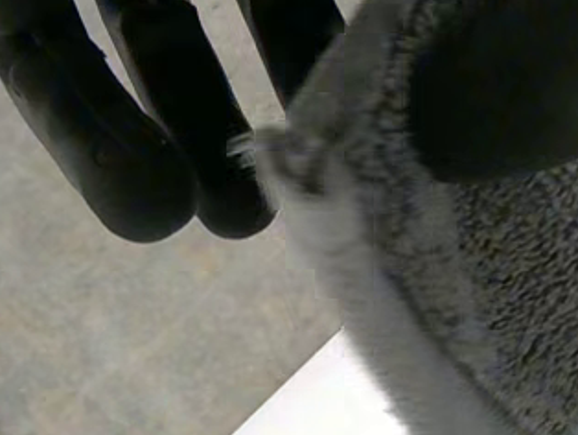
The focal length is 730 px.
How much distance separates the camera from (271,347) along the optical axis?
72.2cm

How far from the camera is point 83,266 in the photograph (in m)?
0.68

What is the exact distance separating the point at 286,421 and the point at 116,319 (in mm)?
187

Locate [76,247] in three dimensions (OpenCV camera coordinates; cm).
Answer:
(-19.4, 2.8, 68.0)

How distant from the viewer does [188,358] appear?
2.317 ft

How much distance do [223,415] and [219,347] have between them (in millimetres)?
69

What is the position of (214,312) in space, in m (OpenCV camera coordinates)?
(-0.071, 0.093, 0.708)

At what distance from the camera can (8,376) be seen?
0.68m

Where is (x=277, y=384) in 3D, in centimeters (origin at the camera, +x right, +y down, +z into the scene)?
(-1.1, 16.7, 72.1)

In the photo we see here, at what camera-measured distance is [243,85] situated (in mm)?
702

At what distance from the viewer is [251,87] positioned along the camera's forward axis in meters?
0.70

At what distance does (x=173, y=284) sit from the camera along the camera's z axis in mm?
699

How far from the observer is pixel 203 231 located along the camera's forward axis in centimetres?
70.2

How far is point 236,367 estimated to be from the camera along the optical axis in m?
0.72
